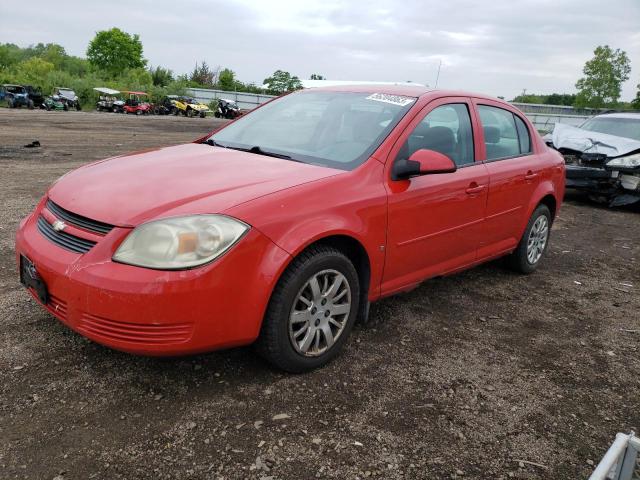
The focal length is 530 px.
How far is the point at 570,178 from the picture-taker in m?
8.88

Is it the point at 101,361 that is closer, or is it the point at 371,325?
the point at 101,361

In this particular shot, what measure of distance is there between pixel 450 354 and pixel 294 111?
202 centimetres

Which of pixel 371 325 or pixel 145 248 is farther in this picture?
pixel 371 325

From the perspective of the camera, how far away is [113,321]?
7.92 feet

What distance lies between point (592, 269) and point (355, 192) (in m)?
3.66

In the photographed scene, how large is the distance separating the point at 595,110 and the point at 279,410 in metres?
49.4

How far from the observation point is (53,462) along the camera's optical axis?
7.16ft

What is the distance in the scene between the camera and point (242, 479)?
2.15 meters

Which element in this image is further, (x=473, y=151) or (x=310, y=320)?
(x=473, y=151)

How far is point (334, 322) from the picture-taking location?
3.01m

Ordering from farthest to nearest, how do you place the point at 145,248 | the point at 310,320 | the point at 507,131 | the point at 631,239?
the point at 631,239, the point at 507,131, the point at 310,320, the point at 145,248

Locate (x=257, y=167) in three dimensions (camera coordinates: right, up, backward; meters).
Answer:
(-0.36, 0.42, -3.08)

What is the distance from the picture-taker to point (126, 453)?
2258 mm

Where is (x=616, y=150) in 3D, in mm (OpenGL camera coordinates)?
(4808, 1451, -8664)

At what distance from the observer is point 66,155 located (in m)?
11.9

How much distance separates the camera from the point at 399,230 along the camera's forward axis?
3.27 meters

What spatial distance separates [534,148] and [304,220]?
3.01 metres

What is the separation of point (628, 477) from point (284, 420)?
1.42 m

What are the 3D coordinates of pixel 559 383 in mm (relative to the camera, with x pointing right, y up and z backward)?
(1388, -832, -3098)

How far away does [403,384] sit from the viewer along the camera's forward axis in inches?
116

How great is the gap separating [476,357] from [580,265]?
9.51 ft

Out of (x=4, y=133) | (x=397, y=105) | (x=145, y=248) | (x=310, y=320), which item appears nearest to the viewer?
(x=145, y=248)
